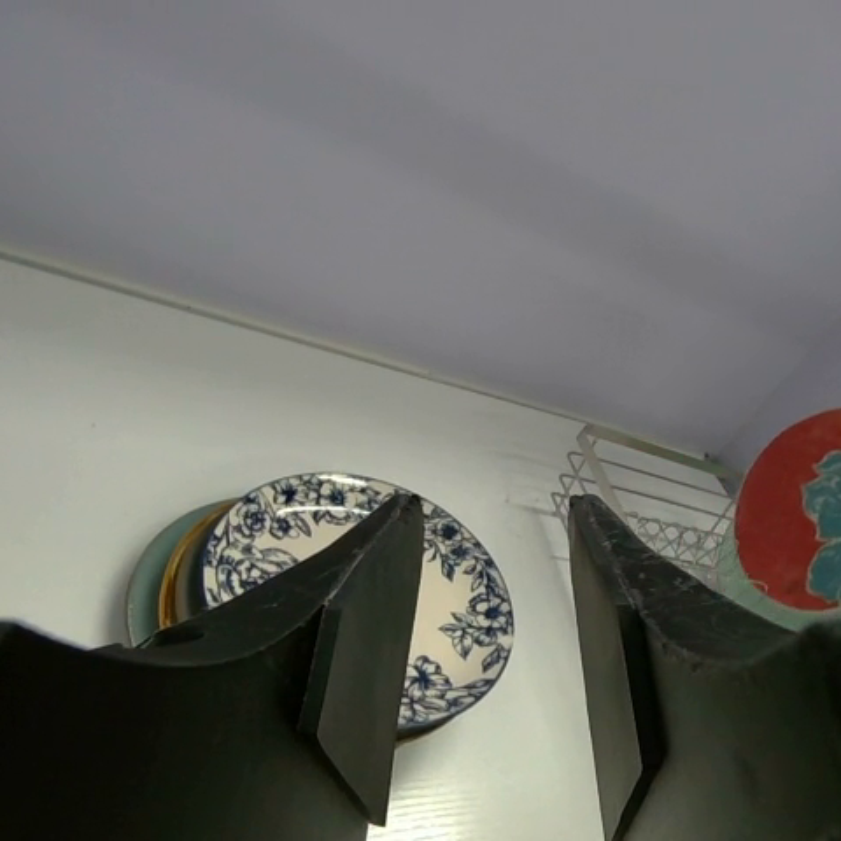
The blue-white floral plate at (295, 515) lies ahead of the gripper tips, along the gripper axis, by 18.1 centimeters.
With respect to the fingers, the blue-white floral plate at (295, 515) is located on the left.
